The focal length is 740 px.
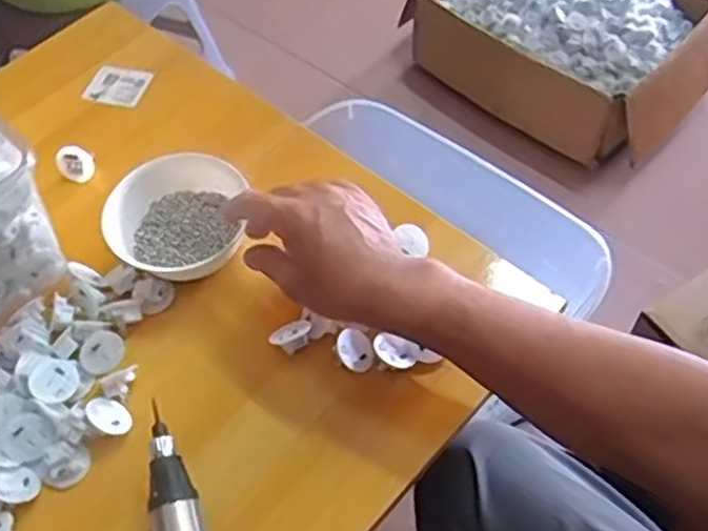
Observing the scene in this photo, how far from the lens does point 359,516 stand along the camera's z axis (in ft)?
1.631

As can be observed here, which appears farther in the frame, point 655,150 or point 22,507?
point 655,150

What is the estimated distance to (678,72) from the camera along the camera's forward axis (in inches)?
45.02

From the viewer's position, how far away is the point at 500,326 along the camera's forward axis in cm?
44.7

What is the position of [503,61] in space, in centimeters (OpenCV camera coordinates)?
(24.4, -33.3, 121.4)

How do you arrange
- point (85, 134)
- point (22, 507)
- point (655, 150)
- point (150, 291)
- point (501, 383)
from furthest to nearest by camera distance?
point (655, 150) > point (85, 134) > point (150, 291) > point (22, 507) > point (501, 383)

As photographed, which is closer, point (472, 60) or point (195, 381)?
point (195, 381)

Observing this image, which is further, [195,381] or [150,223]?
[150,223]

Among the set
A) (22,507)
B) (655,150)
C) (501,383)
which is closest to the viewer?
(501,383)

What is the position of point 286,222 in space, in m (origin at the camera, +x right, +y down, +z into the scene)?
(-0.045, -0.029, 0.496)

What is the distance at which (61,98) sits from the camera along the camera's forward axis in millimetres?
745

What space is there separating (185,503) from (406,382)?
7.05 inches

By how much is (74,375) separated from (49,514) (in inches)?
3.79

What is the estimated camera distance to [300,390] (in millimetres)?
548

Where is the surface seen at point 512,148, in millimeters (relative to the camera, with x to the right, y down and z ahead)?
(272, -200, 1270)

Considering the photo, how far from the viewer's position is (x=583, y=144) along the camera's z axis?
1188 millimetres

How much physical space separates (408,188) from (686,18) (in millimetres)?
594

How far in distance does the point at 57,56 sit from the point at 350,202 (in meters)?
0.424

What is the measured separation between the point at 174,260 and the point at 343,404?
0.183m

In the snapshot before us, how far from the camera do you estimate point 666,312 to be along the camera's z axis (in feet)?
2.503

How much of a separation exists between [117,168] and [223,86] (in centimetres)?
12.8

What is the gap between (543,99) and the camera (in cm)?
119.3

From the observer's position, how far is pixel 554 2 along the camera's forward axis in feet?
3.927
